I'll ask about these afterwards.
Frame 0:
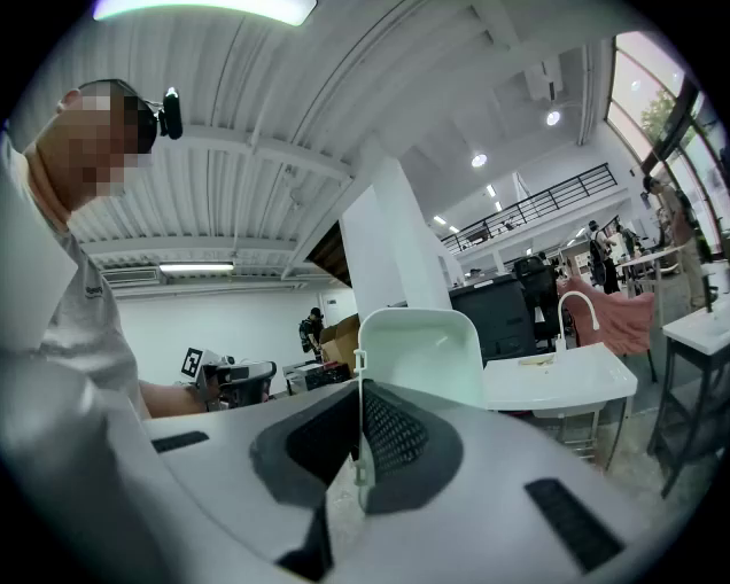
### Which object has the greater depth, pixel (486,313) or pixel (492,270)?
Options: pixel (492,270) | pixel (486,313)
pixel (492,270)

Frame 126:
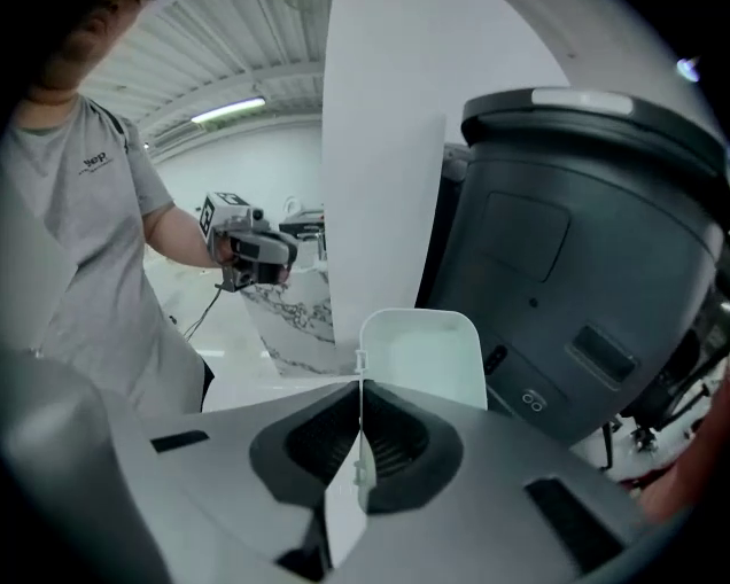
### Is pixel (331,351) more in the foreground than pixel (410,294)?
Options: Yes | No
No

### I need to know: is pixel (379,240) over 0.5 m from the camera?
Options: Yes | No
No

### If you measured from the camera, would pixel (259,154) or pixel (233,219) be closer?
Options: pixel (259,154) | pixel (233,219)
pixel (233,219)

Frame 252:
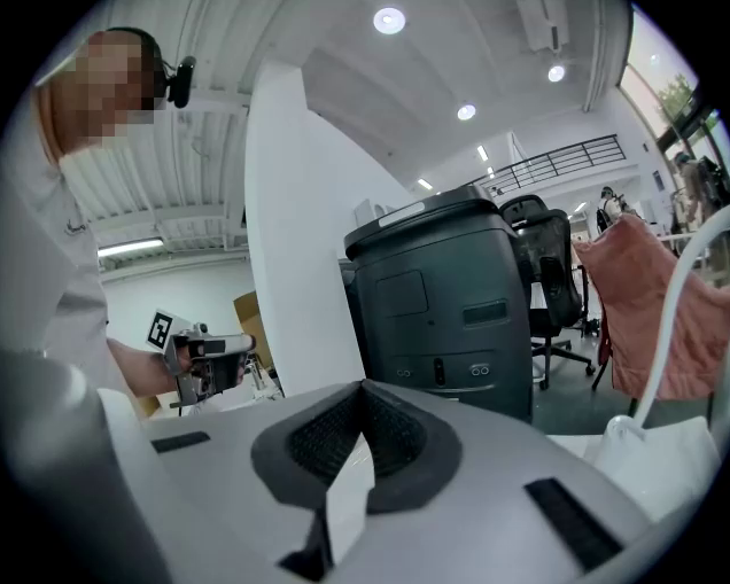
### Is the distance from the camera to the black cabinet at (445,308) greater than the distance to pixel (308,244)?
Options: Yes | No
No

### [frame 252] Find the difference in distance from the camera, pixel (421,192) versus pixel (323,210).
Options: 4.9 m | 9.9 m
4.9 m

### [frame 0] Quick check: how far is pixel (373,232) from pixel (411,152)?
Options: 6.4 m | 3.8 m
3.8 m

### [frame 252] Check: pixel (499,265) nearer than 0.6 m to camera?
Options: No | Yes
Yes

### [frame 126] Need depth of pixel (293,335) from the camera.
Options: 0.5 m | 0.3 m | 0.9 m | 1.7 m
0.9 m

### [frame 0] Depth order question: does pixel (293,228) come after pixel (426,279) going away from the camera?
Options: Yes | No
Yes

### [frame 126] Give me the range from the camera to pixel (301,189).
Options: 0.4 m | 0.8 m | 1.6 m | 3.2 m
3.2 m

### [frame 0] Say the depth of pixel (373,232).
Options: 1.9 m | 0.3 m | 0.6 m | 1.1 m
1.9 m

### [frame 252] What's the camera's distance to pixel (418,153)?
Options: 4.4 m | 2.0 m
4.4 m

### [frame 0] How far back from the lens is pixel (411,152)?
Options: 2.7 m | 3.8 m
3.8 m

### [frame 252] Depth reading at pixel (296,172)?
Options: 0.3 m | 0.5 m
0.5 m

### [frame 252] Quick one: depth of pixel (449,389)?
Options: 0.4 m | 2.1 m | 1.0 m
0.4 m

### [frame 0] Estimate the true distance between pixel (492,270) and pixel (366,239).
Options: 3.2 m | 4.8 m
4.8 m

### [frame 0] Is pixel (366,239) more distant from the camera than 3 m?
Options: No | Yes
No

